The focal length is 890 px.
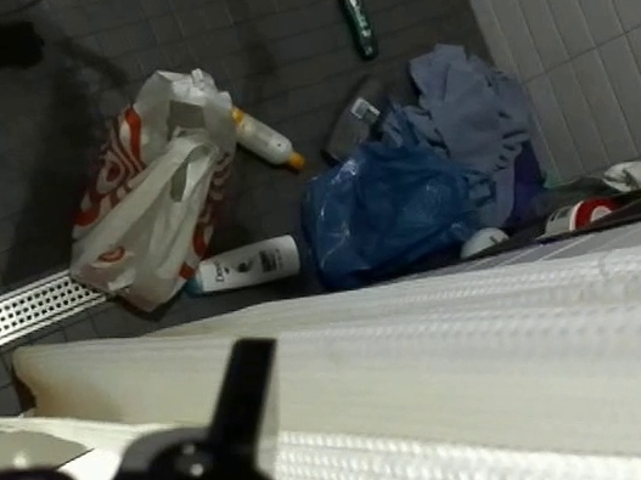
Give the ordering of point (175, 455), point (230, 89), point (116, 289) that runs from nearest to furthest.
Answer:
point (175, 455), point (116, 289), point (230, 89)

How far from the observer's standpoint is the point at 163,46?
1634 mm

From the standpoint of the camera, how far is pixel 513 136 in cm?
180.7

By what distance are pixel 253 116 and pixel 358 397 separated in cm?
128.3

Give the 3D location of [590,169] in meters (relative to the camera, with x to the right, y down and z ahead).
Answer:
(0.553, -0.144, 1.807)

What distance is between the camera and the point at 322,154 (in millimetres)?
1723

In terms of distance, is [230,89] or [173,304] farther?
[230,89]

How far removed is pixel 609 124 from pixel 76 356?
1.14m

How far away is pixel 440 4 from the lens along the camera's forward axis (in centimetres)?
191.6

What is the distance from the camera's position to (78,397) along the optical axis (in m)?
1.06

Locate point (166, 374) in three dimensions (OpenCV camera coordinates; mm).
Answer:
(-130, 114, 755)

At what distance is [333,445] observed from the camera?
38.6 centimetres

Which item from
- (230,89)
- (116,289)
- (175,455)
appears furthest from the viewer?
(230,89)

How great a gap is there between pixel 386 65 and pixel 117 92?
0.55 metres

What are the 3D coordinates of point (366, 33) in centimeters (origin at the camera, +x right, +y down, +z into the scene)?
(9.4, -41.2, 179.8)

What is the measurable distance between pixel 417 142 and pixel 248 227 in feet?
1.20

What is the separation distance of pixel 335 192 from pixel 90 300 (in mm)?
469

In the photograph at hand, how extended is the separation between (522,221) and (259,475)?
5.147 feet

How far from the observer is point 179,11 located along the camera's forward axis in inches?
65.38

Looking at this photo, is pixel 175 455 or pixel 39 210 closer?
pixel 175 455

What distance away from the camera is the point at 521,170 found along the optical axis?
1.79 metres

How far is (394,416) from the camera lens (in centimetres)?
41.9
